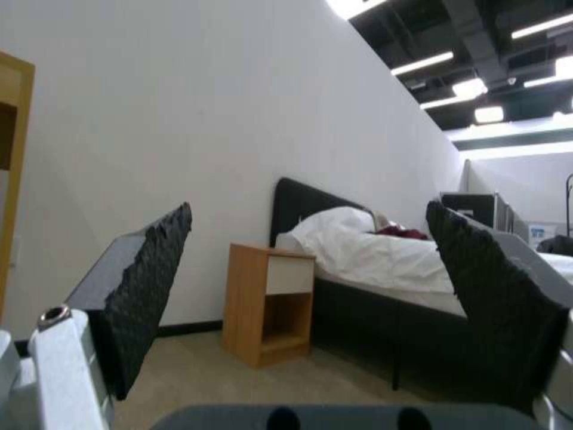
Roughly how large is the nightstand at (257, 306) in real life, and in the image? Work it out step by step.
Physical size ≈ 46.7 cm
Opposite edges: (225, 304), (311, 311)
Size in pixels = √((311 - 225)² + (311 - 304)²) = 86 px
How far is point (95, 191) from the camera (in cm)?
129.0
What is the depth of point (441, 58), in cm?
467.2
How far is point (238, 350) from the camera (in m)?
1.450
